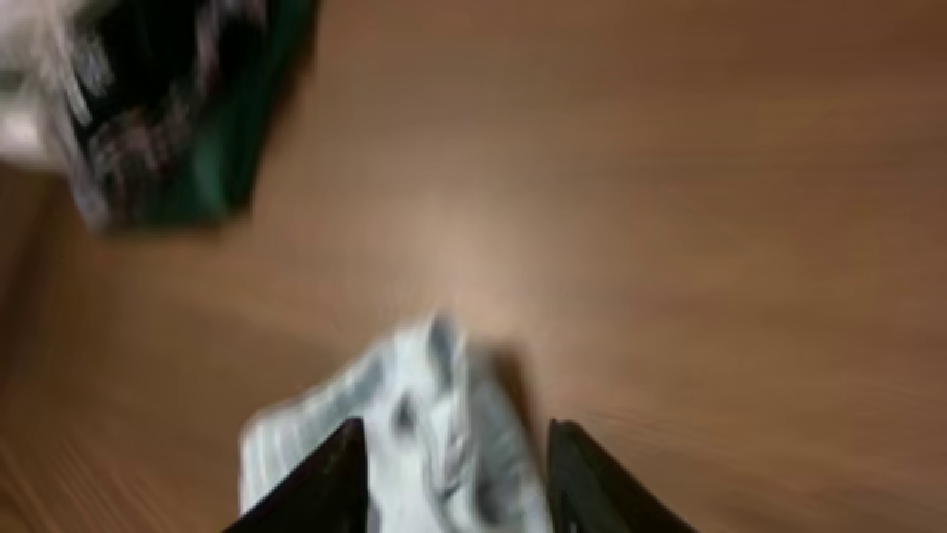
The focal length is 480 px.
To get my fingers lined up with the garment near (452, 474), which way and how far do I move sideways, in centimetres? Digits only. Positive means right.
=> -0.7
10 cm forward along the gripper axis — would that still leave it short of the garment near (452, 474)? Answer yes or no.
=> no
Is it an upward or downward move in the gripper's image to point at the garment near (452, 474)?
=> down
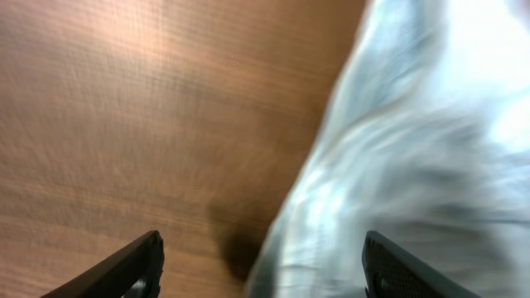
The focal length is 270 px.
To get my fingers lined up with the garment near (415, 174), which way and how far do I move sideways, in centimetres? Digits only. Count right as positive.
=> +7.1
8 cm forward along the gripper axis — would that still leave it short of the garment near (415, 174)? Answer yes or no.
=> no
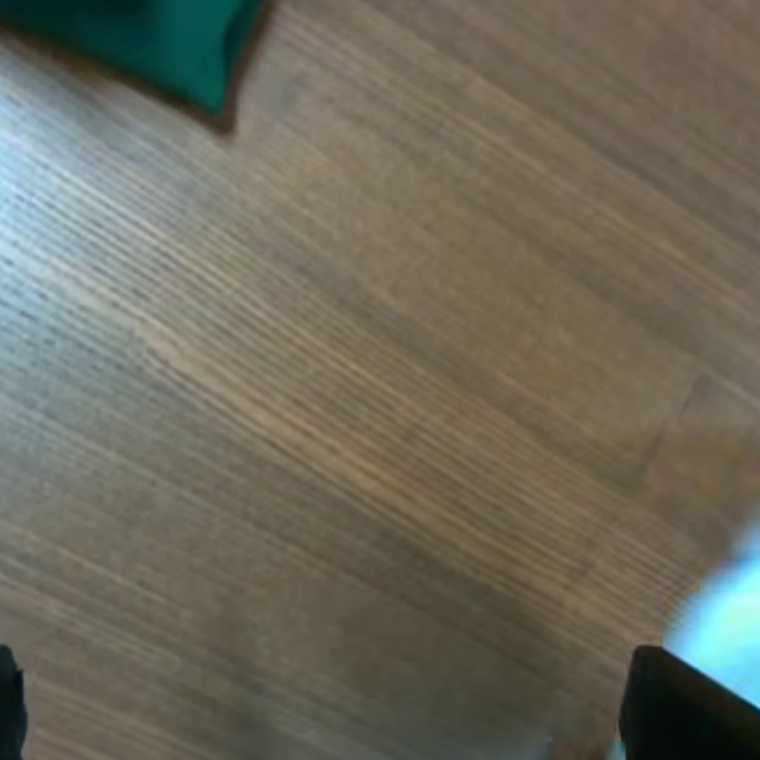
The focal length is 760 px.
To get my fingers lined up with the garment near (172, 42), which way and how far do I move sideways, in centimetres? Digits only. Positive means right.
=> -4.2
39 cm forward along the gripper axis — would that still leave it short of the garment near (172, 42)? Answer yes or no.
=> no
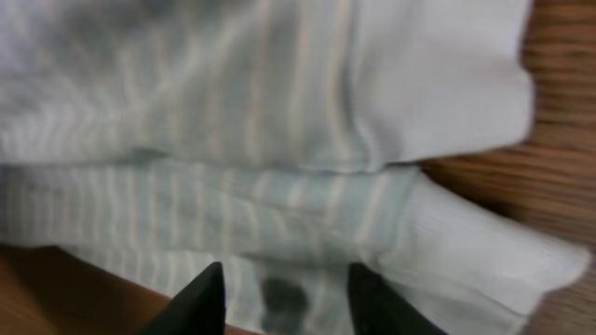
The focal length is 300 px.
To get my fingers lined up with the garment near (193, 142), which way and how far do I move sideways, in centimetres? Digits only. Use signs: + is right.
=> -3.4
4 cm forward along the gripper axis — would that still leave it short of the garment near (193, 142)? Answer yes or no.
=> no
